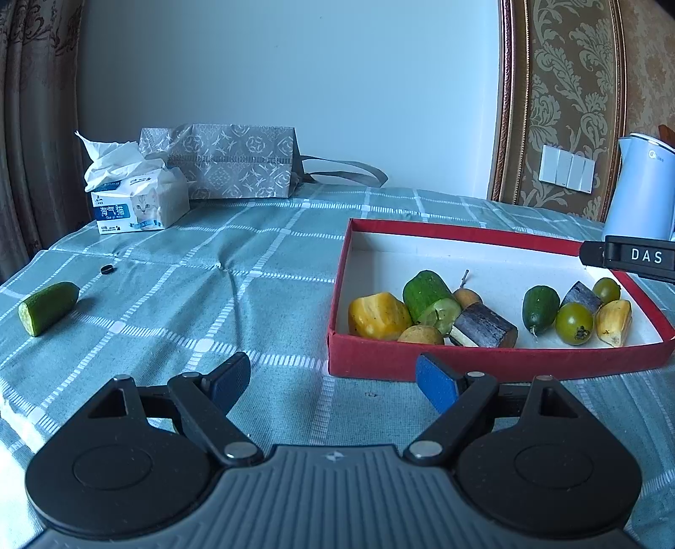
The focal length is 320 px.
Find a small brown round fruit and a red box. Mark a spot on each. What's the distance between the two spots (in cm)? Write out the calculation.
Small brown round fruit: at (416, 334), depth ≈ 17.8 cm
Red box: at (383, 254), depth ≈ 32.7 cm
Offset across the image ≈ 5.9 cm
Depth offset = 32.7 - 17.8 = 14.9 cm
Distance = √(offset across the image² + depth offset²) = √(5.9² + 14.9²) = 16.0 cm
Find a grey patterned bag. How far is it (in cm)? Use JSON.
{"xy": [226, 161], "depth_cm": 47.6}
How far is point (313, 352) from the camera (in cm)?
20.4
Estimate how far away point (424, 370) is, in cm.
12.6
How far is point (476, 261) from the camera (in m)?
0.32
